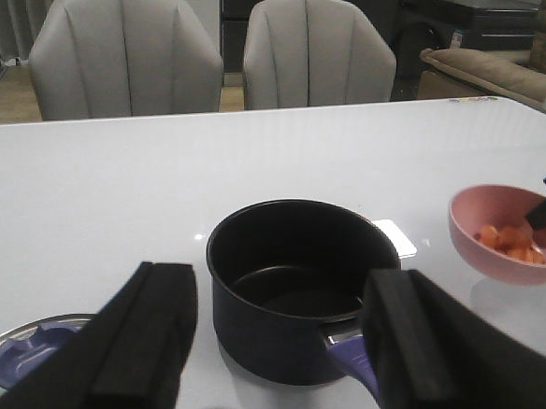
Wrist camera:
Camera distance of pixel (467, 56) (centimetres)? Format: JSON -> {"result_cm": 167.7}
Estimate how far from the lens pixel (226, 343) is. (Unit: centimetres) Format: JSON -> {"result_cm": 41.0}
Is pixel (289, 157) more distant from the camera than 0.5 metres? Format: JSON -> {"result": true}
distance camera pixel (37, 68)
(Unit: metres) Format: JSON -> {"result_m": 1.090}
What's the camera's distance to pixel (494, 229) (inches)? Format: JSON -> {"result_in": 19.6}
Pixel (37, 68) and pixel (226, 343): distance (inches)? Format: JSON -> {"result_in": 37.8}
